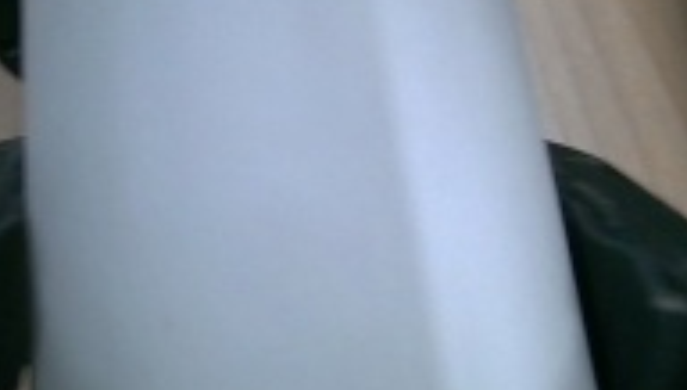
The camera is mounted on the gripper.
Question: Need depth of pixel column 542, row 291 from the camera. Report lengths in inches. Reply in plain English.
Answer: From where the picture was taken, pixel column 542, row 291 is about 2.9 inches away.

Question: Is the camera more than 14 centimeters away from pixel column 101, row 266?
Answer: No.

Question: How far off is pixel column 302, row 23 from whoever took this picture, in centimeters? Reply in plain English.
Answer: The estimated depth of pixel column 302, row 23 from the camera is 6.6 centimeters.

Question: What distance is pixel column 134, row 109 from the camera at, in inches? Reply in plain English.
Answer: Pixel column 134, row 109 sits 2.5 inches from the camera.

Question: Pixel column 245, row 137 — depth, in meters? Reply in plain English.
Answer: Pixel column 245, row 137 appears at a camera distance of 0.063 meters.

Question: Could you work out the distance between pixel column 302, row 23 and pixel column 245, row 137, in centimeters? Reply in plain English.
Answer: The estimated distance from pixel column 245, row 137 to pixel column 302, row 23 is 1.1 centimeters.

